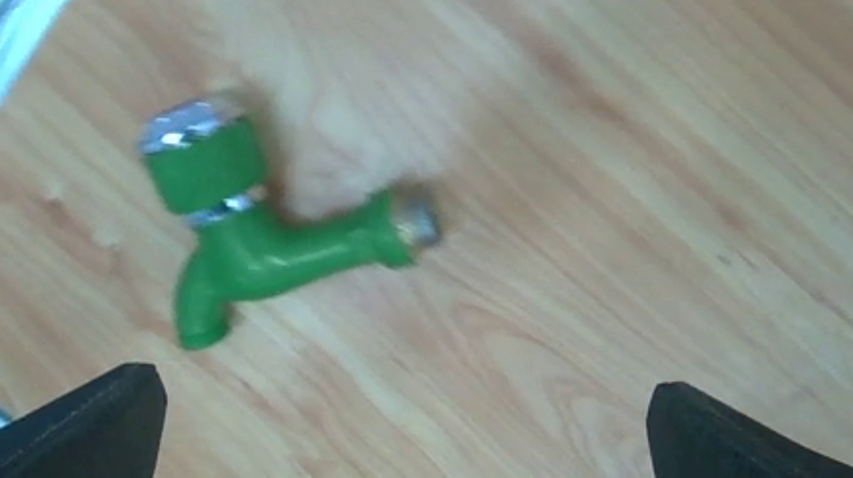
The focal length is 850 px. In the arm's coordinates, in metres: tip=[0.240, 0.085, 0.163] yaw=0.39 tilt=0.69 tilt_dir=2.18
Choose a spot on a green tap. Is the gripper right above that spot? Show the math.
Green tap: pixel (259, 256)
Going straight down, the gripper lands at: (487, 261)
Gap right in the image ≈ -0.075 m
Gap up in the image ≈ 0.003 m
Image right, in the arm's axes = (cos(yaw), sin(yaw)) = (cos(0.39), sin(0.39)) = (0.925, 0.380)
Image up, in the arm's axes = (-sin(yaw), cos(yaw)) = (-0.380, 0.925)
Move = gap right · image right + gap up · image up = -0.075 · (0.925, 0.380) + 0.003 · (-0.380, 0.925) = (-0.071, -0.026) m
Target = tip + move = (0.240, 0.085) + (-0.071, -0.026) = (0.169, 0.059) m
Length of the move = √((-0.071)² + (-0.026)²) = 0.076 m
Lined up (within 0.02 m)? 0.076 ≥ 0.02, so no
